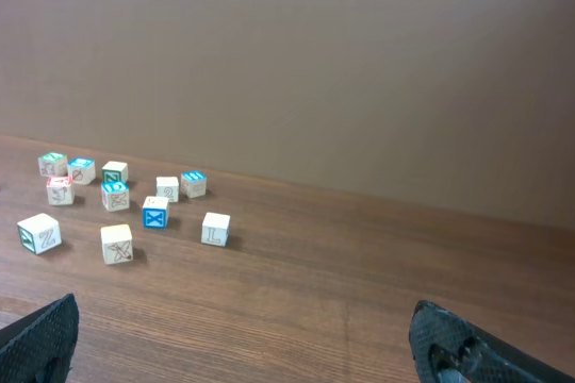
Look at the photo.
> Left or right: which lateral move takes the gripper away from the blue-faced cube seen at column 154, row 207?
Right
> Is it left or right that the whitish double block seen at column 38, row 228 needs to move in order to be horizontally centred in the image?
Right
